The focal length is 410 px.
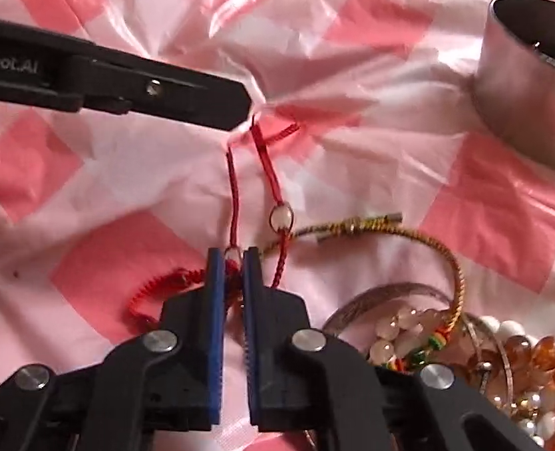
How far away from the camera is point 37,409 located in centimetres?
5.8

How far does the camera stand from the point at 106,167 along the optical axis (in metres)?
0.200

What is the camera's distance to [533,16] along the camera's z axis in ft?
0.603

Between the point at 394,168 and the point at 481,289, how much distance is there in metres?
0.062

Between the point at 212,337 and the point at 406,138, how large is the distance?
0.127 meters

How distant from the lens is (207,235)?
0.163 meters

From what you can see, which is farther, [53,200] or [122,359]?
[53,200]

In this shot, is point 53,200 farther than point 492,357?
Yes

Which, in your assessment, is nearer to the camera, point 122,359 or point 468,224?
point 122,359

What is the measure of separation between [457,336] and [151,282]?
0.380ft

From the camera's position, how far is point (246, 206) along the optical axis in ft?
0.547

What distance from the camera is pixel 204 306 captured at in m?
0.095

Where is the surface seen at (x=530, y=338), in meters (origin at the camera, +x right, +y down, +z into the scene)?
(0.089, 0.043, 0.121)

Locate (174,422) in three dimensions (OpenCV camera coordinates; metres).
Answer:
(-0.018, 0.038, 0.069)

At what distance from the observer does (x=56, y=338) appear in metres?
0.141

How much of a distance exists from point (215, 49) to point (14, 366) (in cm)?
21.7

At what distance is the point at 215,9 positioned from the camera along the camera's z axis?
26.9cm
